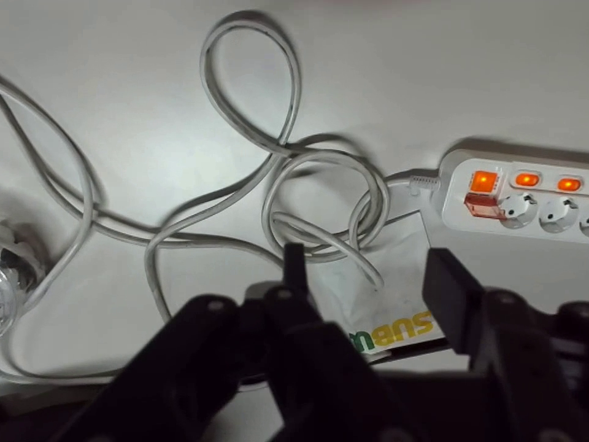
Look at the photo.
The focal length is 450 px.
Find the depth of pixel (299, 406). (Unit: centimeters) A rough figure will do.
roughly 10 cm
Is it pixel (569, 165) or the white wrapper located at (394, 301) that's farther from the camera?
the white wrapper located at (394, 301)
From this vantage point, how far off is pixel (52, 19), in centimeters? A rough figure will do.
roughly 40 cm
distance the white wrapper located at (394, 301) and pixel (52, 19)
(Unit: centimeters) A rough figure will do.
roughly 44 cm
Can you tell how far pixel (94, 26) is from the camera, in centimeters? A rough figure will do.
roughly 40 cm
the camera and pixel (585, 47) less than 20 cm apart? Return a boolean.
false
